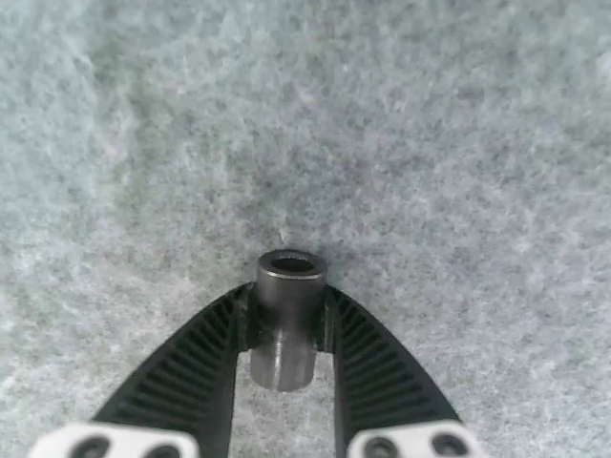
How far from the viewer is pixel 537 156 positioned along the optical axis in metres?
0.107

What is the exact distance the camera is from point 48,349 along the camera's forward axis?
13.0cm

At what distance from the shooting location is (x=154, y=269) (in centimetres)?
12.0

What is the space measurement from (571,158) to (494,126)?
0.071ft

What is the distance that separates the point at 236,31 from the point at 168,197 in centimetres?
4.4

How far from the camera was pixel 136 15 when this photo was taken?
0.097 m

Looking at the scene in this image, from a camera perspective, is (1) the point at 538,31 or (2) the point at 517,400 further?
(2) the point at 517,400

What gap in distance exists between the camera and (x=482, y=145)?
4.19 inches

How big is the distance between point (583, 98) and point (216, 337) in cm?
10.3

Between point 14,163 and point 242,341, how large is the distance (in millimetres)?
75

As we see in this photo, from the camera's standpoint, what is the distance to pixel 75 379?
0.435 feet

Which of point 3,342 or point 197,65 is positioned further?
point 3,342

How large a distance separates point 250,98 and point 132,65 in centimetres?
2.8

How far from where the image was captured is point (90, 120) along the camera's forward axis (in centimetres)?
10.6

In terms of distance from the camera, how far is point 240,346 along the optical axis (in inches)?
4.22

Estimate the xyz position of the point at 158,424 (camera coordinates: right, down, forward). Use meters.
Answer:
(-0.028, 0.034, 0.077)

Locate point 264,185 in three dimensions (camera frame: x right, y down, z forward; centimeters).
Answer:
(-1.3, -1.1, 11.1)

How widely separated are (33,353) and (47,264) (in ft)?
0.102

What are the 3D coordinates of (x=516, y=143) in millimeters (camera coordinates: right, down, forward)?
(49, -21, 106)

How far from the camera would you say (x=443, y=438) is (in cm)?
7.5
